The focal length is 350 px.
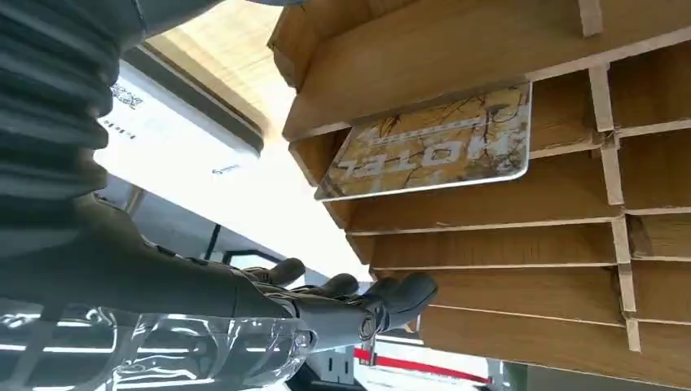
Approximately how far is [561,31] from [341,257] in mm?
514

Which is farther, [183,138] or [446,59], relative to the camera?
[183,138]

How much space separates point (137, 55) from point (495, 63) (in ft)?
0.681

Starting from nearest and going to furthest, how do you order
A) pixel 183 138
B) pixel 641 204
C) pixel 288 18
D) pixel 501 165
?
1. pixel 501 165
2. pixel 641 204
3. pixel 288 18
4. pixel 183 138

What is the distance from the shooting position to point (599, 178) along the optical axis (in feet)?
0.362

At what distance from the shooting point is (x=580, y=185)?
11.2cm

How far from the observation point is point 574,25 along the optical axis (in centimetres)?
8.4

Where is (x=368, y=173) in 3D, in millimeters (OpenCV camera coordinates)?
(6, -6, 91)

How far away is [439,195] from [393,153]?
56 mm

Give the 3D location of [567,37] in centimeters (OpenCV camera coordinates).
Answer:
(5.3, -3.9, 8.4)

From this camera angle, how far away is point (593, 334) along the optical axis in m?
0.151

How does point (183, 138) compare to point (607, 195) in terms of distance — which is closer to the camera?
point (607, 195)

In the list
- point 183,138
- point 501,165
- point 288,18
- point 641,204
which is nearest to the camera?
point 501,165

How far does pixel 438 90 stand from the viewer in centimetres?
9.9

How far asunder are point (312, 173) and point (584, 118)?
3.73 inches

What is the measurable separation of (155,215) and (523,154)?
362.0 cm

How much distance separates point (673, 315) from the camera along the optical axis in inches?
4.71

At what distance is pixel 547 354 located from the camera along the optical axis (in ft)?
0.516

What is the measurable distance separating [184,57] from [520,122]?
21.4 centimetres

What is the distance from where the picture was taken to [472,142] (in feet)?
0.263

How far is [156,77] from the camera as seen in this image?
215 mm

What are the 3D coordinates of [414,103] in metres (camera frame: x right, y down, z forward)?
(0.020, -0.028, 0.102)

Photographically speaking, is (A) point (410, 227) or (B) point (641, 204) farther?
(A) point (410, 227)
